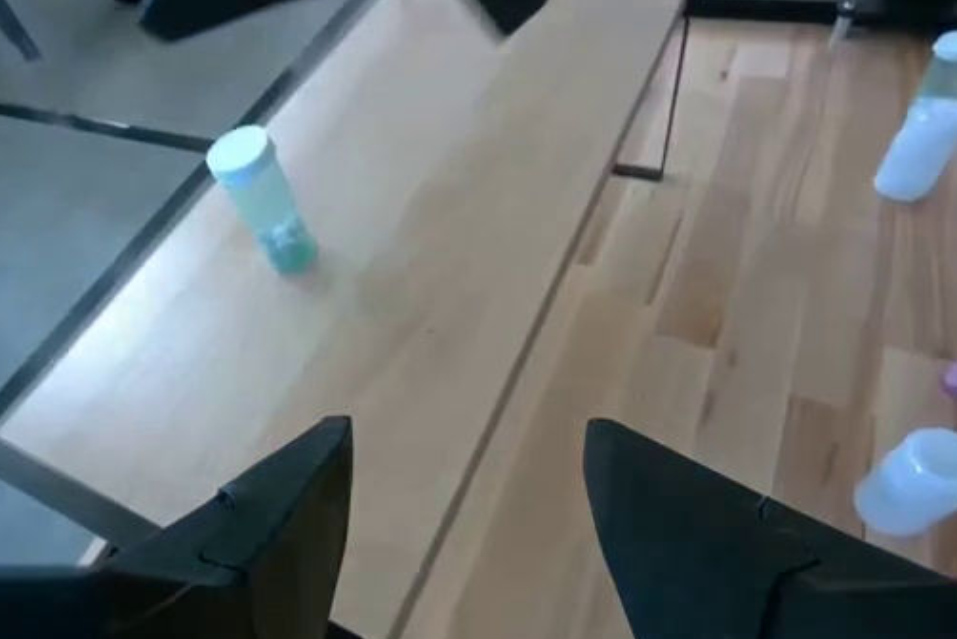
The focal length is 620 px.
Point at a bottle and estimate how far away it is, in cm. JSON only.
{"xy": [243, 163], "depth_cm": 23.6}
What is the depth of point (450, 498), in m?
0.21
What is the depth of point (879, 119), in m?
0.47
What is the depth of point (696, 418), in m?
0.36
